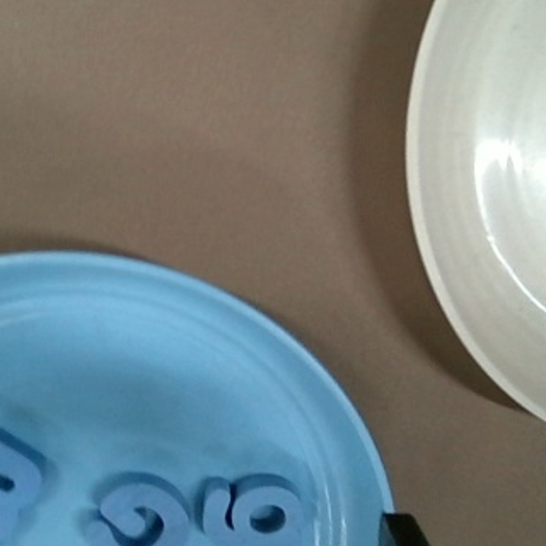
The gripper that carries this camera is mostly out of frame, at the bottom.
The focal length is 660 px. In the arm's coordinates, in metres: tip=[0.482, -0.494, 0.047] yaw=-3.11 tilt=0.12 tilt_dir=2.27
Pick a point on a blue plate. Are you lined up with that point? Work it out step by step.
Blue plate: pixel (38, 381)
Going straight down, the gripper lands at: (183, 459)
Error right in the picture ~ -0.044 m
Error up in the picture ~ 0.027 m
Picture right, in the arm's axes = (cos(yaw), sin(yaw)) = (cos(-3.11), sin(-3.11)) = (-1.000, -0.032)
Picture up, in the arm's axes = (-sin(yaw), cos(yaw)) = (0.032, -1.000)
Move = error right * picture right + error up * picture up = -0.044 * (-1.000, -0.032) + 0.027 * (0.032, -1.000) = (0.045, -0.026) m
Target = tip + move = (0.482, -0.494) + (0.045, -0.026) = (0.527, -0.520) m
Distance to move = sqrt(0.045**2 + (-0.026)**2) = 0.052 m
Lined up (within 0.02 m)? 0.052 >= 0.02, so no
